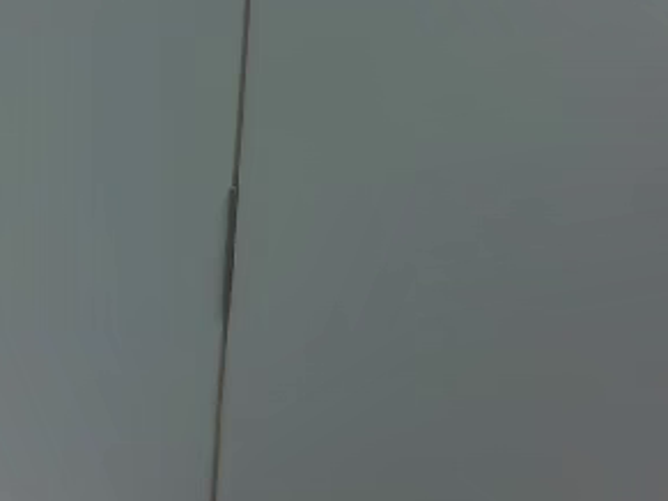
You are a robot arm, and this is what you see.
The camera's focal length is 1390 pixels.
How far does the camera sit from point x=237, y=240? 52cm
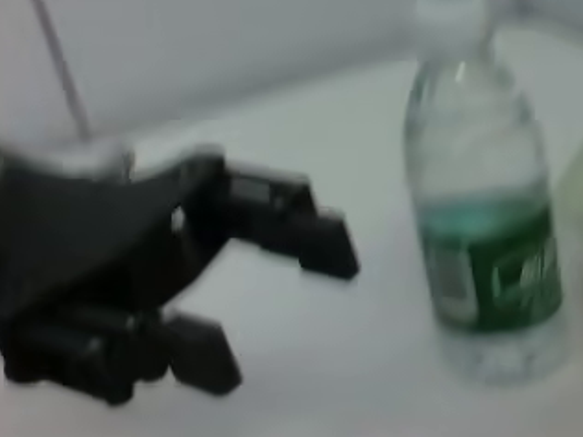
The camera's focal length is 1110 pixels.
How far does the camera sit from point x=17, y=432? 55cm
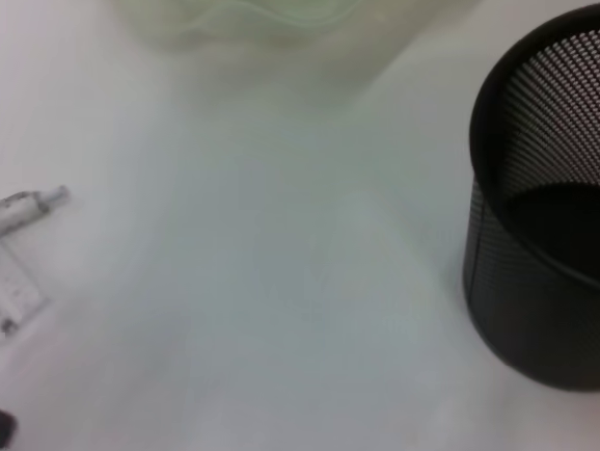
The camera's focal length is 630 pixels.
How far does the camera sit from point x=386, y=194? 27cm
